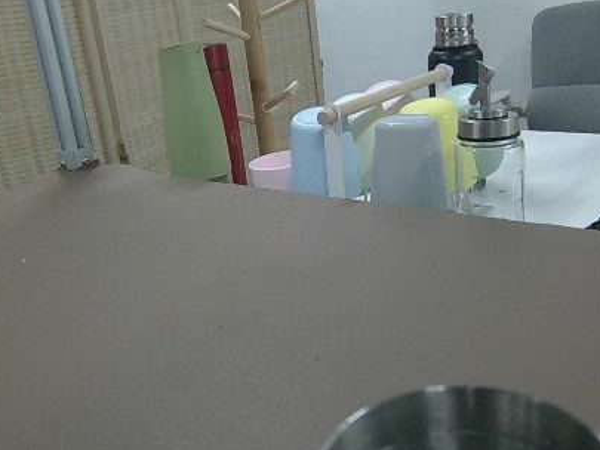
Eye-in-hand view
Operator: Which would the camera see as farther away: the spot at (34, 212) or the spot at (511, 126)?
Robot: spot at (34, 212)
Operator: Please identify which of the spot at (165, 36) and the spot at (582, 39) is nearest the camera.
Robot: spot at (165, 36)
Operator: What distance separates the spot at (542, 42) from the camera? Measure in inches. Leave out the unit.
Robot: 84.3
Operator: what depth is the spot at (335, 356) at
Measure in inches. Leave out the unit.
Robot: 14.3
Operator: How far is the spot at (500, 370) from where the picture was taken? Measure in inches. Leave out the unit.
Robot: 13.1
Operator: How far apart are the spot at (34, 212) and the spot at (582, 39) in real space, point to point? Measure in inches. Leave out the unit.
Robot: 73.4
